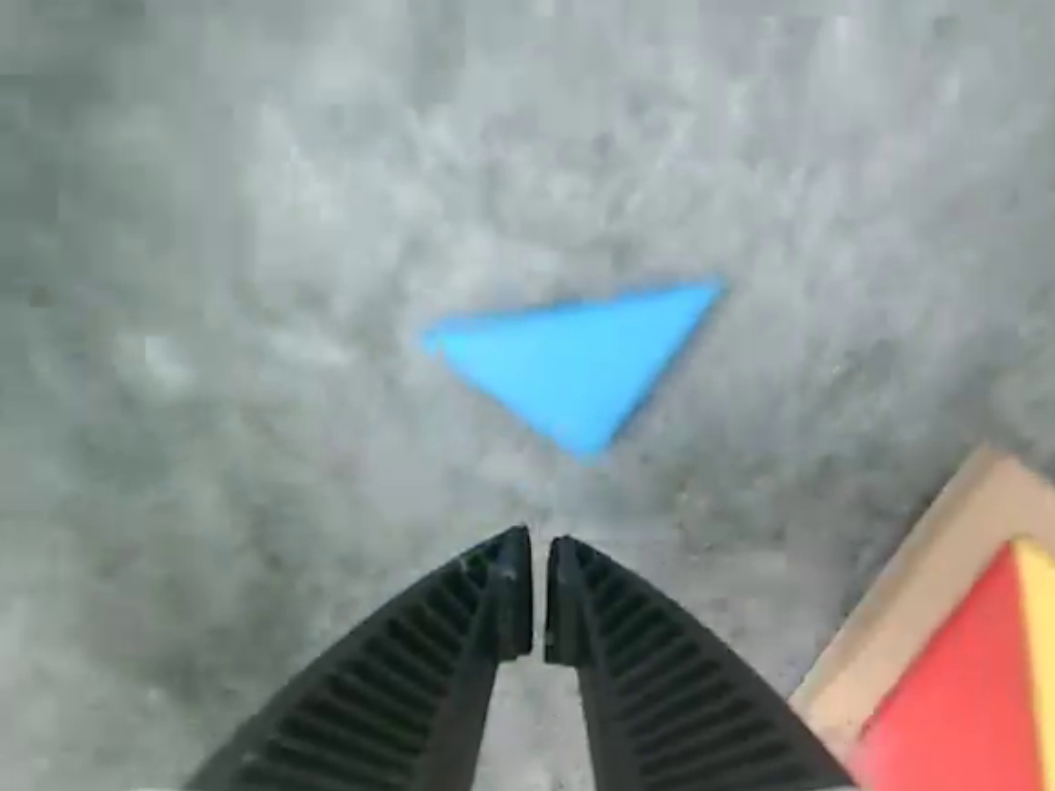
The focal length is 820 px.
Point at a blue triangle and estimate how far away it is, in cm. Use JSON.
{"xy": [573, 359], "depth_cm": 13.9}
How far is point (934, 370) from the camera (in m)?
0.14
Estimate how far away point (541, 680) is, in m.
0.16
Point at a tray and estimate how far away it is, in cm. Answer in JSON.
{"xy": [894, 590], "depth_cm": 14.4}
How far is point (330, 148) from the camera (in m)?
0.13
